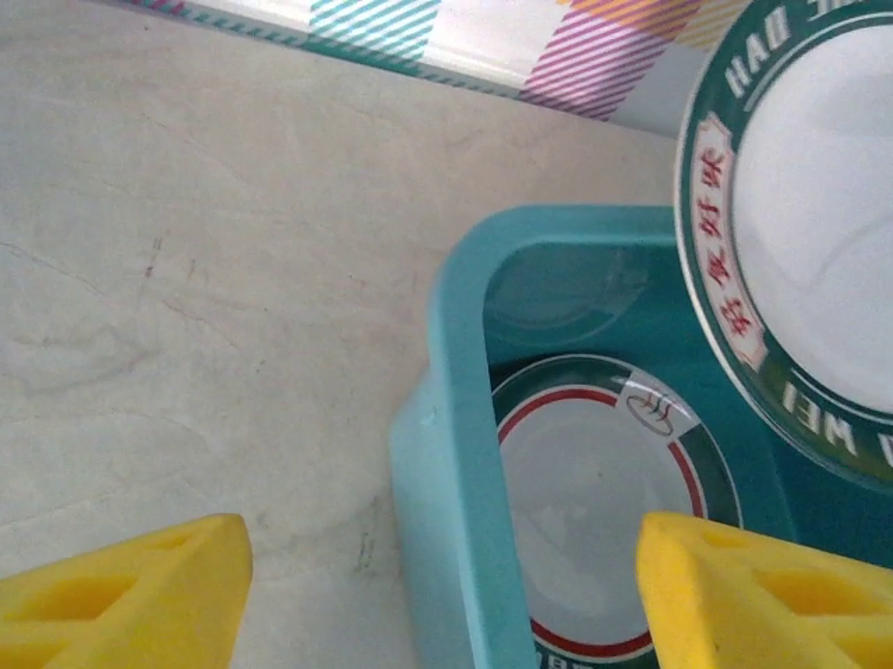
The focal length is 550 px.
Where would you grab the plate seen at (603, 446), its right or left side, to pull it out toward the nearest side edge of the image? right
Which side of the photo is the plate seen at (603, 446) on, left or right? right
